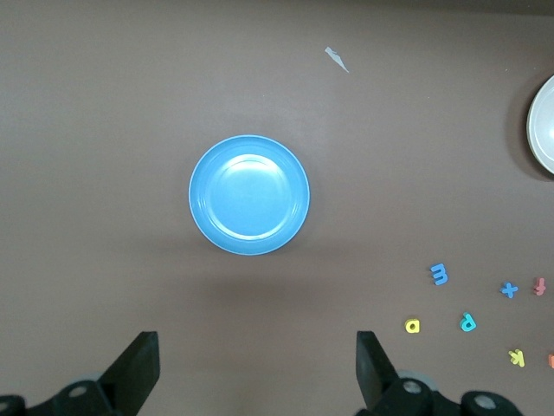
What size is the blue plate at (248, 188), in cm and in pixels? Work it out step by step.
True span ≈ 19.7 cm
Edge pixels: (249, 135), (249, 255)
Span in pixels = 255 - 135 = 120 px
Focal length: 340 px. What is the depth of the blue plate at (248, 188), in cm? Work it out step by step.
Depth = focal length · true span / span in pixels = 340 · 19.7 / 120 = 55.8 cm
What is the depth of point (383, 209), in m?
0.587
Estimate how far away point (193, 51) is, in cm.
54.1
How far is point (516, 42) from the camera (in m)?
0.564
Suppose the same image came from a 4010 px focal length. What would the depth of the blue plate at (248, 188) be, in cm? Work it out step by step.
Depth = focal length · true span / span in pixels = 4010 · 19.7 / 120 = 658.3 cm
